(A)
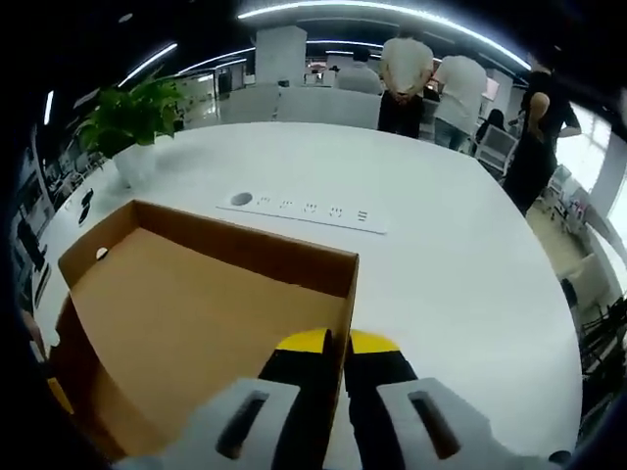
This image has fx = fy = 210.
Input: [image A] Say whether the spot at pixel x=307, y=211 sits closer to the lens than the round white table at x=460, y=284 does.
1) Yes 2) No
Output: 2)
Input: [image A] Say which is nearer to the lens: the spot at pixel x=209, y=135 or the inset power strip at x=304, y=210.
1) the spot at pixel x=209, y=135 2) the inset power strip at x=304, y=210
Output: 2)
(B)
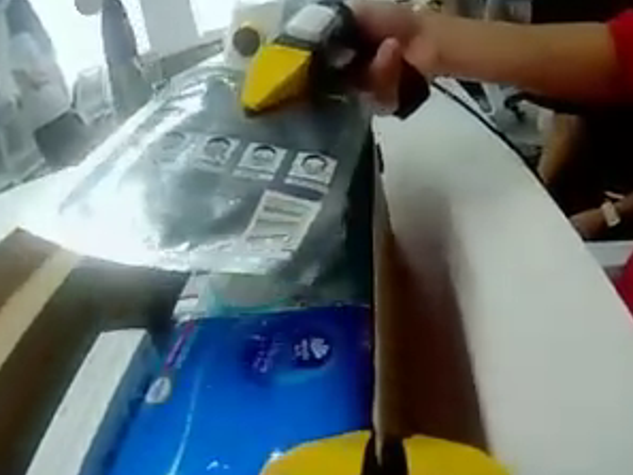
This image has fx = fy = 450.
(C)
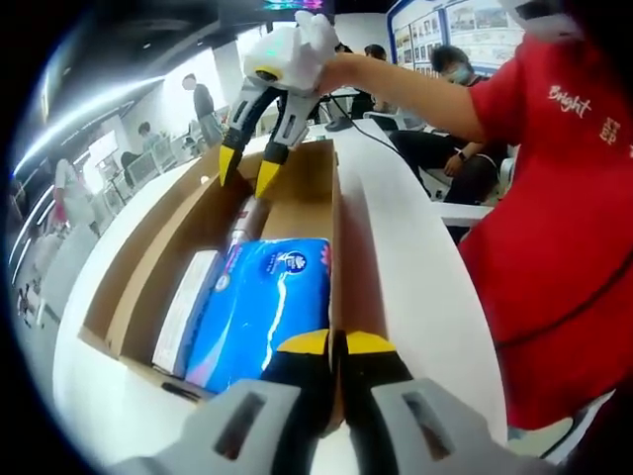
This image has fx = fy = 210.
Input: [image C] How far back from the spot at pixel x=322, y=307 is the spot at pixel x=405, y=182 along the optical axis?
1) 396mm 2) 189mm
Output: 2)
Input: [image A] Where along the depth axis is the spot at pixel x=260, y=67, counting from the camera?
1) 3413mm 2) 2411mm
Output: 1)
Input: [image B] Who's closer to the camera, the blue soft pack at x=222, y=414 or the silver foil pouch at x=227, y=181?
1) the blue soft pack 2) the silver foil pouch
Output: 1)
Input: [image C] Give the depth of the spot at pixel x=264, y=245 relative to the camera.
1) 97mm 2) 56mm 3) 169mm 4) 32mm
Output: 3)
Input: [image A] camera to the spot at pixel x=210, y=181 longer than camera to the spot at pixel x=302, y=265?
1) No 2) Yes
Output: 2)
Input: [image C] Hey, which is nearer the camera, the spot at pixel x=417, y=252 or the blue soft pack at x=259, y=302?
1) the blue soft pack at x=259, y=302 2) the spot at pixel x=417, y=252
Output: 1)
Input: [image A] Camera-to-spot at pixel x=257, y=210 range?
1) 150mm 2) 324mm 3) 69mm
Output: 2)
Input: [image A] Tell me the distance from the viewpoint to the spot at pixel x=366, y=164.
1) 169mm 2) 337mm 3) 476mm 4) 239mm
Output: 3)
